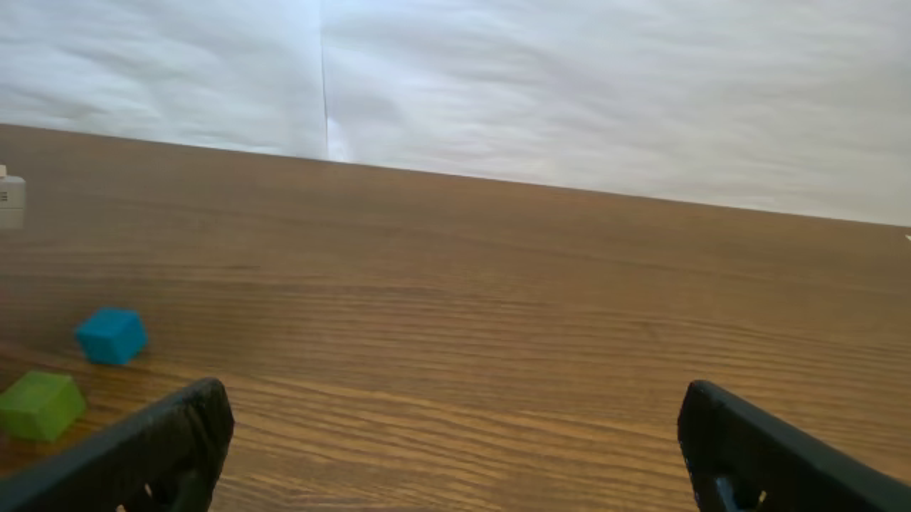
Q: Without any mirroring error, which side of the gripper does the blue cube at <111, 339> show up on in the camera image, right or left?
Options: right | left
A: left
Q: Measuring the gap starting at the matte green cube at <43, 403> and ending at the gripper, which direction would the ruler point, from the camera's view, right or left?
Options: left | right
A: right
